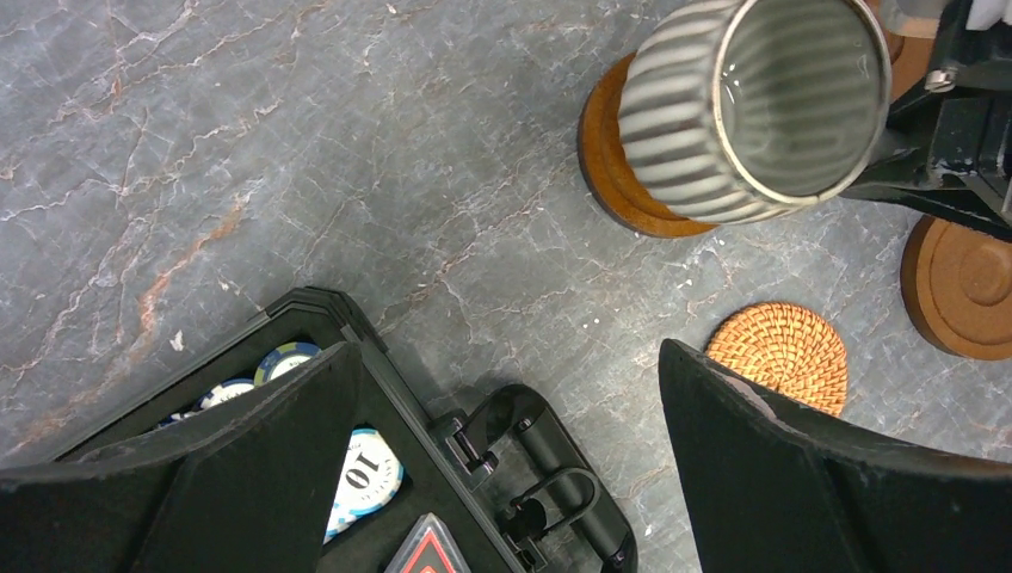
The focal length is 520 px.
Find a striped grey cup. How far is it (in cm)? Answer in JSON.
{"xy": [753, 110], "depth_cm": 25.9}
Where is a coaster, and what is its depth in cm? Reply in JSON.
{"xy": [775, 343], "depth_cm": 31.0}
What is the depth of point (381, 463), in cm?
24.8
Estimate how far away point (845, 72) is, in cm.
22.0
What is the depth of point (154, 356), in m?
0.273
